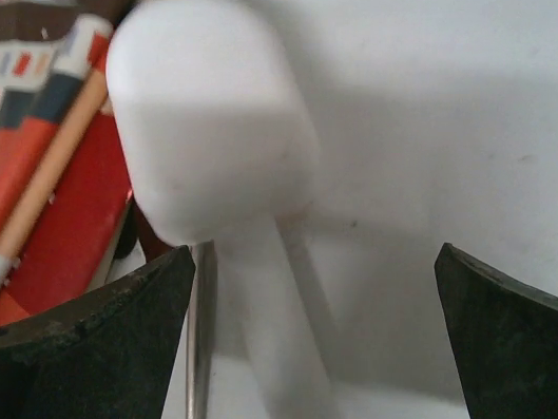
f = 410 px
Please give distance of the pencil at pixel (43, 183) from pixel (238, 121). A rough figure will do. Tell me briefly.
Answer: It comes to 11 centimetres.
For this image, determine the depth of pixel (368, 93). A rough figure will do. Tell me briefly.
Answer: 17 centimetres from the camera.
I'd like the distance from the camera to pixel (155, 157). A rough figure will do. Tell me briefly.
Answer: Pixel (155, 157) sits about 13 centimetres away.
